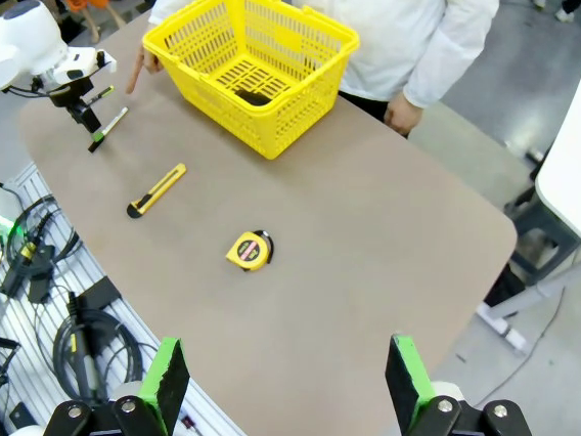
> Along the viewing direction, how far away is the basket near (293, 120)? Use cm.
63.4cm or so.
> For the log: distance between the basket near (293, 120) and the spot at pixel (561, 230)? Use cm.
I'd say 114.6cm.
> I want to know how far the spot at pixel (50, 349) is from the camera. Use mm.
I'd estimate 702mm.
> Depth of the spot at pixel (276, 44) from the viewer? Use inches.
Depth: 29.2in.
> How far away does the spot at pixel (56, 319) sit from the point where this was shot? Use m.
Looks like 0.732m.
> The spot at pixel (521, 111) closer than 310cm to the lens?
yes
